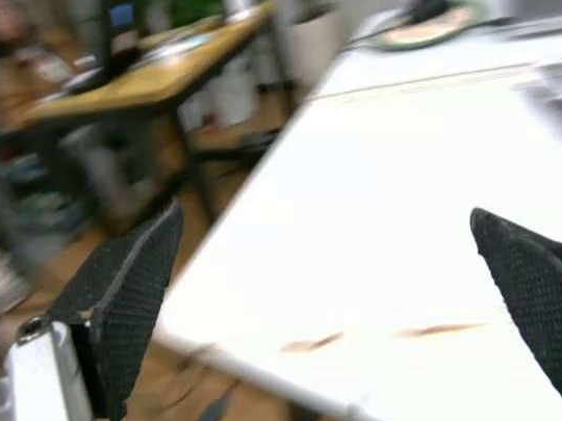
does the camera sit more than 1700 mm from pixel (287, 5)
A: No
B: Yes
B
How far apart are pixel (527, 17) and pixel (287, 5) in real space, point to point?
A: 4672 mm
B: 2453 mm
B
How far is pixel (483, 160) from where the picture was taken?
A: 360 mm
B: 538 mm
A
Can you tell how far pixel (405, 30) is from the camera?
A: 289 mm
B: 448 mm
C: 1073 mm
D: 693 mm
D
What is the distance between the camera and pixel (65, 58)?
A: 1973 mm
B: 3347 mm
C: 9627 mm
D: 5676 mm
A
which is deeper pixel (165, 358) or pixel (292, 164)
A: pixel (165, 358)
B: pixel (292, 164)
A
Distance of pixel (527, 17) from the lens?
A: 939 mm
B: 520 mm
B
